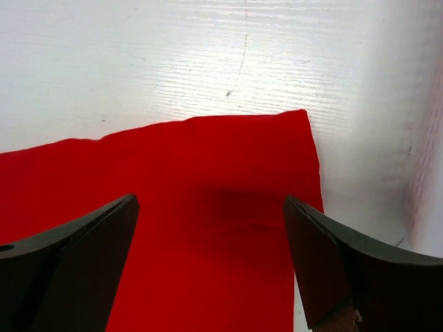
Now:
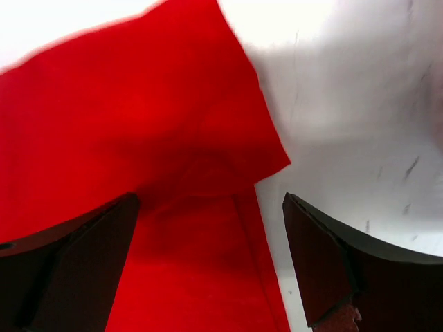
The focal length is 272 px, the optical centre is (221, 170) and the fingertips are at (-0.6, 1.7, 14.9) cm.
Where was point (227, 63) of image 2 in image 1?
[303, 150]
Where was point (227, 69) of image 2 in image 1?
[302, 153]
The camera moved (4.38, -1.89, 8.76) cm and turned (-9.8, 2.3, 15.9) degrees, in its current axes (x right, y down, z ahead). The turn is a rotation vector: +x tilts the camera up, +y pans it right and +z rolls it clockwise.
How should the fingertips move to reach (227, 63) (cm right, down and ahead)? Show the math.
Match in image 1: (303, 150)
Lens distortion: small
Corrected for the turn = (303, 150) rotated by (9.8, -2.3, -15.9) degrees = (279, 82)
Shift in x = 279 - 227 = 52 px
Pixels from centre = 279 - 221 = 58 px
Depth = (focal length * move right - pixels from centre * move ahead) / shift = (272 * 4.38 - 58 * 8.76) / 52 = (1191.36 - 508.08) / 52 = 683.28 / 52 = 13.1 cm
Right of the camera = (x - centre x) * depth / focal length = (227 - 221) * 13.1 / 272 = 0.3 cm
Down from the camera = (y - centre y) * depth / focal length = (63 - 170) * 13.1 / 272 = -5.2 cm
Offset = (right, down, depth) - fingertips = (0.3, -5.2, 13.1) - (-0.6, 1.7, 14.9) = (0.9, -6.9, -1.8) cm
Between the fingers? no
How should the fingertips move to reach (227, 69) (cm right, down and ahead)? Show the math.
Match in image 1: (302, 153)
Lens distortion: small
Corrected for the turn = (302, 153) rotated by (9.8, -2.3, -15.9) degrees = (278, 86)
Shift in x = 278 - 227 = 51 px
Pixels from centre = 278 - 221 = 57 px
Depth = (focal length * move right - pixels from centre * move ahead) / shift = (272 * 4.38 - 57 * 8.76) / 51 = (1191.36 - 499.32) / 51 = 692.04 / 51 = 13.6 cm
Right of the camera = (x - centre x) * depth / focal length = (227 - 221) * 13.6 / 272 = 0.3 cm
Down from the camera = (y - centre y) * depth / focal length = (69 - 170) * 13.6 / 272 = -5.0 cm
Offset = (right, down, depth) - fingertips = (0.3, -5.0, 13.6) - (-0.6, 1.7, 14.9) = (0.9, -6.7, -1.3) cm
Between the fingers? no
